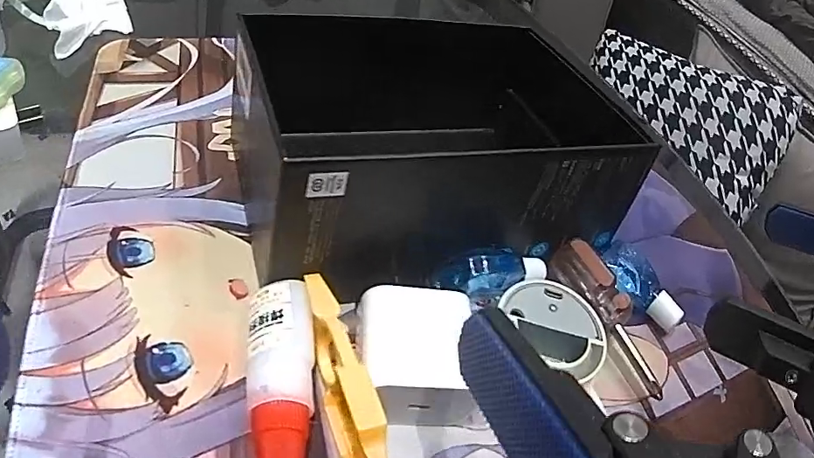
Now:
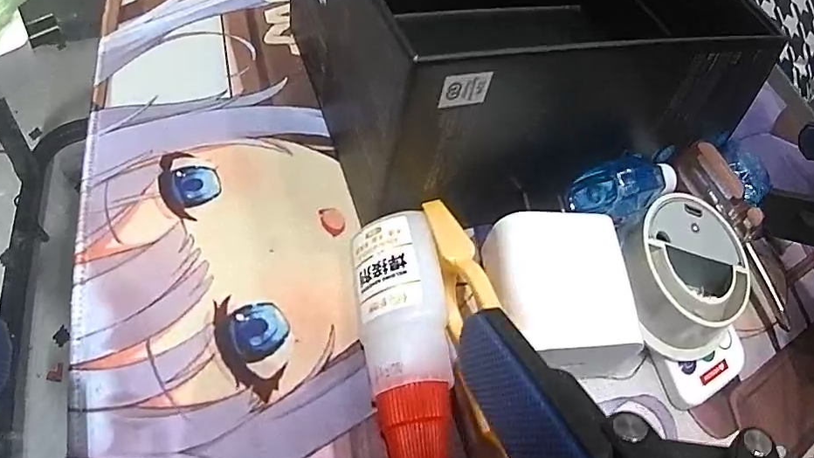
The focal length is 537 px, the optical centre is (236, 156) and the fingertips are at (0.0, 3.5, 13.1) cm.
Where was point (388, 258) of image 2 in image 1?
[270, 311]
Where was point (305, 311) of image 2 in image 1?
[207, 351]
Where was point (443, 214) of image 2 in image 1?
[319, 283]
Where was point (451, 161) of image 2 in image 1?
[324, 242]
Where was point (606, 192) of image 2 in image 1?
[462, 274]
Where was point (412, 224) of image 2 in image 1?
[292, 288]
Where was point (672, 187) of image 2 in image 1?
[536, 275]
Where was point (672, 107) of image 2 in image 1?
[532, 208]
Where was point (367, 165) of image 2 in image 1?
[263, 243]
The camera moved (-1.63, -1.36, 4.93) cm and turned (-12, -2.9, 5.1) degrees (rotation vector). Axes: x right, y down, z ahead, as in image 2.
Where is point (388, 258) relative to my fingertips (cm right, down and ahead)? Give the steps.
In image 1: (270, 311)
Lens distortion: small
Corrected for the turn = (270, 311) rotated by (12, 2.9, -5.1) degrees = (304, 190)
Disparity in x = 304 - 388 = -84 px
Pixels from centre = 304 - 236 = 68 px
Depth = (focal length * move right - pixels from centre * move ahead) / disparity = (537 * (-1.63) - 68 * 4.93) / (-84) = (-875.31 - 335.24) / (-84) = -1210.55 / (-84) = 14.4 cm
Right of the camera = (x - centre x) * depth / focal length = (388 - 236) * 14.4 / 537 = 4.1 cm
Down from the camera = (y - centre y) * depth / focal length = (258 - 156) * 14.4 / 537 = 2.7 cm
Offset = (right, down, depth) - fingertips = (4.1, 2.7, 14.4) - (0.0, 3.5, 13.1) = (4.1, -0.8, 1.3) cm
Between the fingers? maybe
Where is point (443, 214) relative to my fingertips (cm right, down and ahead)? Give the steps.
In image 1: (319, 283)
Lens distortion: too large to triangulate
Estimated depth ≈ 14.3 cm
Right of the camera ≈ 5.8 cm
Down from the camera ≈ 1.6 cm
Offset = (right, down, depth) - fingertips = (5.8, 1.6, 14.3) - (0.0, 3.5, 13.1) = (5.8, -1.9, 1.2) cm
Between the fingers? no
